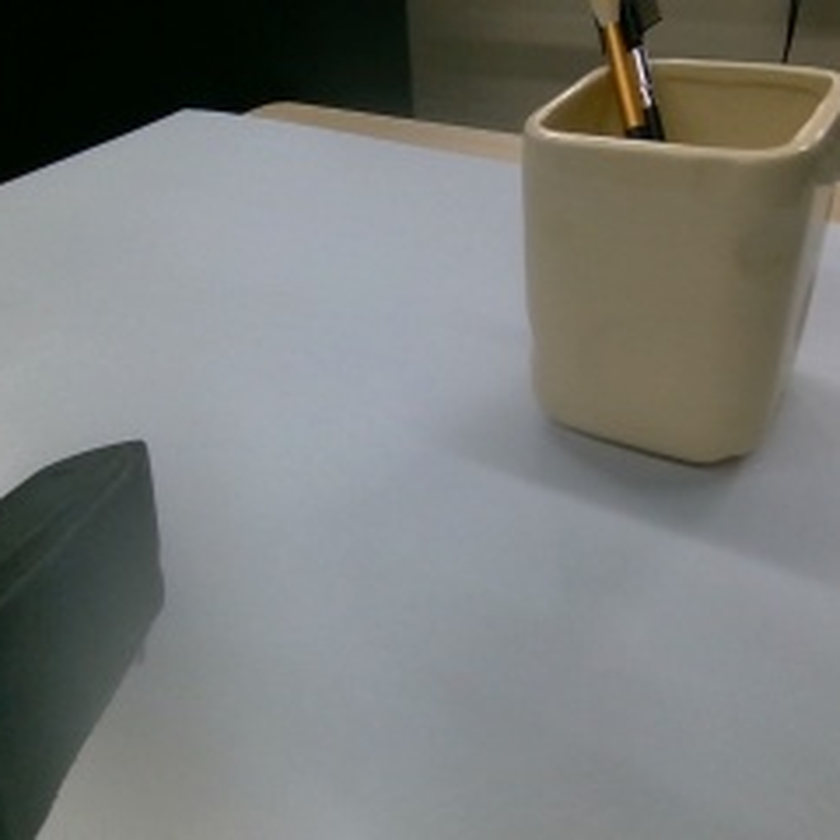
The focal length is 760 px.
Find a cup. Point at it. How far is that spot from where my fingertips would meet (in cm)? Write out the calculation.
Where the fingertips would meet: at (503, 462), depth ≈ 11.2 cm
Cup: at (677, 222), depth ≈ 20.3 cm
Ahead = object depth - fingertip depth = 20.3 - 11.2 = 9.1 cm
Right of the fingertips ≈ 5.4 cm
Down from the fingertips ≈ -5.9 cm
Distance = √(ahead² + right² + down²) = √(9.1² + 5.4² + (-5.9)²) = 12.1 cm
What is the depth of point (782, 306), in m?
0.217
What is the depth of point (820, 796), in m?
0.172
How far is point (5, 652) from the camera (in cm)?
6.2
